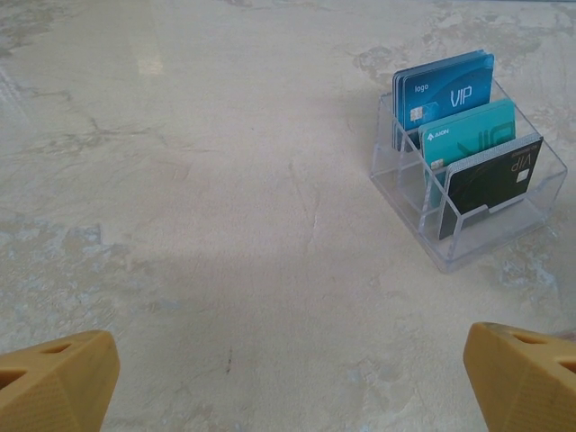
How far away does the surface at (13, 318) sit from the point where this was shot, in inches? 8.2 inches or so.
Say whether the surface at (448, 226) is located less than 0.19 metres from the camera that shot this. Nope
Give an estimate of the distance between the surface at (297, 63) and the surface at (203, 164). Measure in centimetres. Best guess: 16.6 centimetres.
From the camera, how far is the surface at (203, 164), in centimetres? About 28.6 centimetres.
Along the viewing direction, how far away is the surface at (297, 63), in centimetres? Depth: 37.1 centimetres.
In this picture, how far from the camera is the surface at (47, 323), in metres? I'd estimate 0.209 metres.
